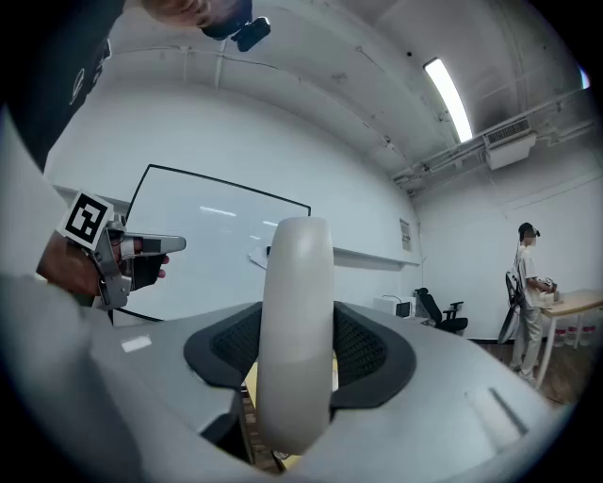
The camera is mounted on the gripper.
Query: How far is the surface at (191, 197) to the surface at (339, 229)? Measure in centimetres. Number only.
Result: 127.3
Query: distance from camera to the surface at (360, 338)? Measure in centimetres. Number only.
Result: 6.1
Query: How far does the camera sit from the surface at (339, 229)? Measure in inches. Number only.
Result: 56.0
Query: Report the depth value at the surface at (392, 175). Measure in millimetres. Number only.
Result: 2311
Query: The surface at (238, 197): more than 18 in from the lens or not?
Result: Yes.
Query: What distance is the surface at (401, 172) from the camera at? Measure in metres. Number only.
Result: 2.154
